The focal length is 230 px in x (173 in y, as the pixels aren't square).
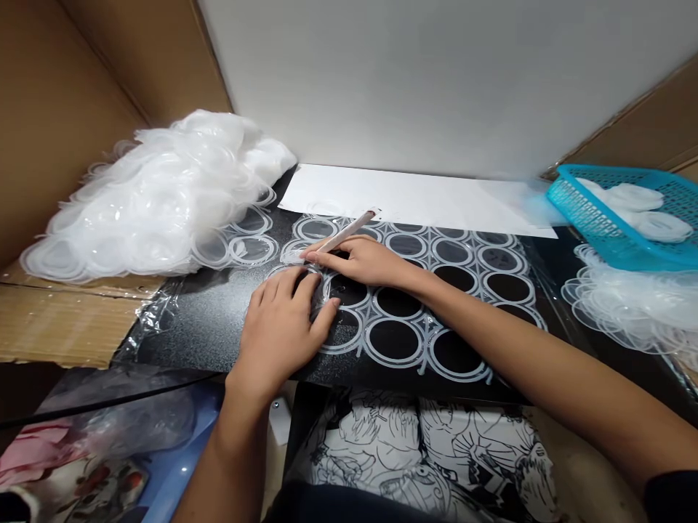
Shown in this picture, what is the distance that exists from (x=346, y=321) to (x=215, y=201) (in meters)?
0.269

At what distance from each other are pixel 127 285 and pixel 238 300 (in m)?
0.141

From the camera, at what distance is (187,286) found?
0.921ft

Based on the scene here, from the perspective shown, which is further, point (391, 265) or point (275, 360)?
point (391, 265)

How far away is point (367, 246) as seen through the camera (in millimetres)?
270

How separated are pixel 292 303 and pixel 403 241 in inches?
8.66

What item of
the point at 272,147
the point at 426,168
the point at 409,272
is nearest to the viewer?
the point at 409,272

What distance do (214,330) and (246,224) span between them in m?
0.207

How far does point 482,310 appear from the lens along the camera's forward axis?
0.241 m

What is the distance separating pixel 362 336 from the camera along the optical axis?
27.3 centimetres

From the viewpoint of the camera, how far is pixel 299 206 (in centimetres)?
38.6

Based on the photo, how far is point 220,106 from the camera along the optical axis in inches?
13.59

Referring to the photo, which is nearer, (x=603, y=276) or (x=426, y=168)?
(x=603, y=276)

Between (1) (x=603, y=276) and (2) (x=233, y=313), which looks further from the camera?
(1) (x=603, y=276)

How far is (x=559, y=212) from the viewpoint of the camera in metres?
0.453

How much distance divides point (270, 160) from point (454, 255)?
14.84 inches

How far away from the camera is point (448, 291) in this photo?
0.257 meters

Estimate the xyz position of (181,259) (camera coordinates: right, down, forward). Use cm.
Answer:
(-18.9, -0.3, 23.8)

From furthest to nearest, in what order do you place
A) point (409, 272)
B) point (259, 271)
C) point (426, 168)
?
point (426, 168)
point (259, 271)
point (409, 272)

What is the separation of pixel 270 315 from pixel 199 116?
0.418 metres

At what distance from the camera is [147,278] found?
27.0 cm

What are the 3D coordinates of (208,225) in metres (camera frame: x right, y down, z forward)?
(-0.182, -0.061, 0.274)

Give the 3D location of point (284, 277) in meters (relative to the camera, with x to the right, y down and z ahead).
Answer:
(-0.079, 0.026, 0.269)
